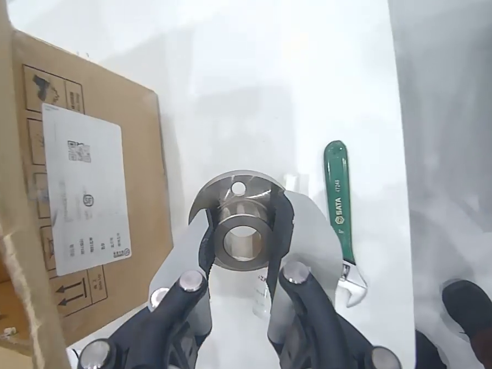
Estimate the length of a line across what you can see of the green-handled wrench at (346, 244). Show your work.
True size ≈ 15.2 cm
Edge pixels: (331, 141), (355, 304)
Apparent size = √((355 − 331)² + (304 − 141)²) = 165 px
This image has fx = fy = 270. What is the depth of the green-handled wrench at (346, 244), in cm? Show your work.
Depth = focal length × true size / apparent size = 270 × 15.2 / 165 = 24.9 cm
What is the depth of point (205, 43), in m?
0.282
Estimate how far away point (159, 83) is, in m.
0.310
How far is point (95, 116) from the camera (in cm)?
21.9
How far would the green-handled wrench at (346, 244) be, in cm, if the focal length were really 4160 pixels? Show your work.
Depth = focal length × true size / apparent size = 4160 × 15.2 / 165 = 383.2 cm
